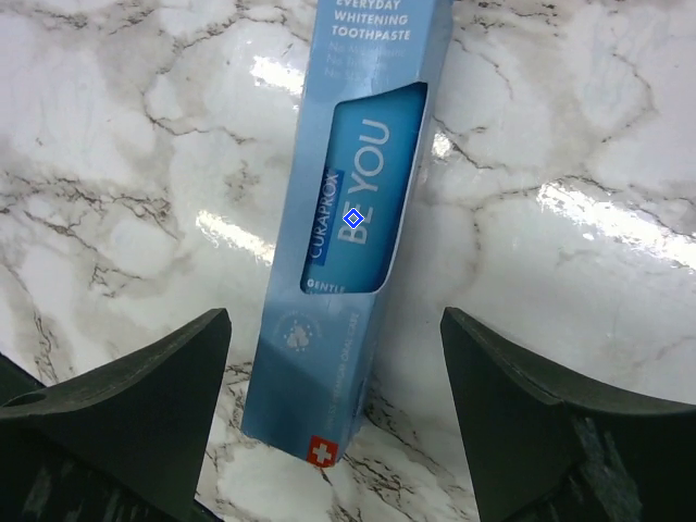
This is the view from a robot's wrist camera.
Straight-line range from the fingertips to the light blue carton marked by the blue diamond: 40 mm.
